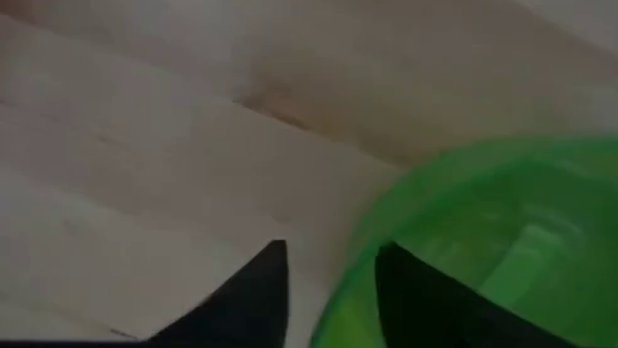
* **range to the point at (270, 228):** 12.5 cm
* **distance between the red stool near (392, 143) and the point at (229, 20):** Red stool not visible
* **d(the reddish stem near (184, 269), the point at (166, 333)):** Can't see any reddish stem
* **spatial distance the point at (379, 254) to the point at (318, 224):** 3.0 cm
